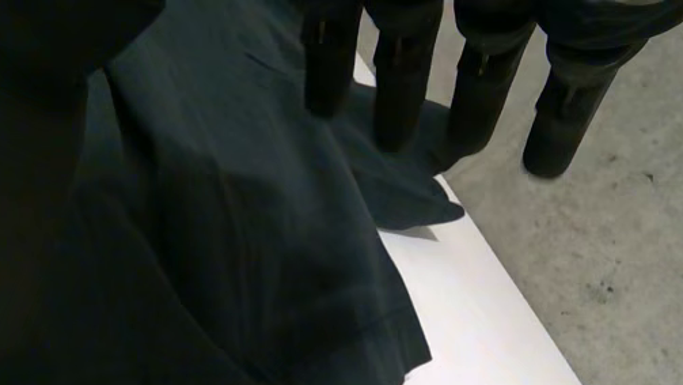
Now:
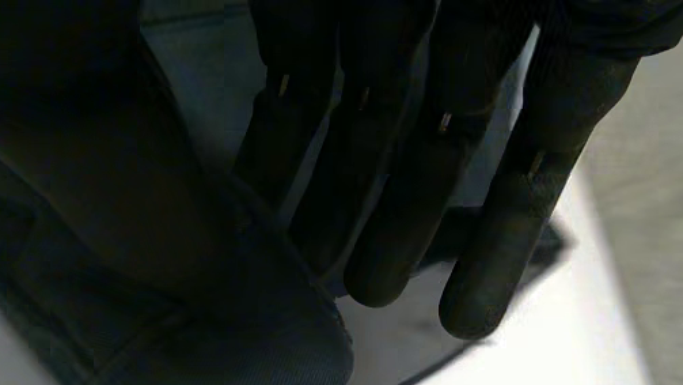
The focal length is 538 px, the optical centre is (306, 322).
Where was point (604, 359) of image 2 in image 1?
[504, 322]
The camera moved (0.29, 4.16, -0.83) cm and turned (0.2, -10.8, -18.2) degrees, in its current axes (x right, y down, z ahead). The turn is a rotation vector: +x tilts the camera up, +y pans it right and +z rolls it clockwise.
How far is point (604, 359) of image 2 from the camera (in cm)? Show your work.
Same point in image 1: (504, 322)
Lens distortion: small
Corrected for the turn = (504, 322) rotated by (-0.2, 10.8, 18.2) degrees = (616, 409)
Shift in y = 409 - 359 = 50 px
Pixels from centre = 409 - 322 = 87 px
Depth = (focal length × move down - pixels from centre × move ahead) / shift = (538 × 4.16 - 87 × (-0.83)) / 50 = (2238.08 - (-72.21)) / 50 = 2310.29 / 50 = 46.2 cm
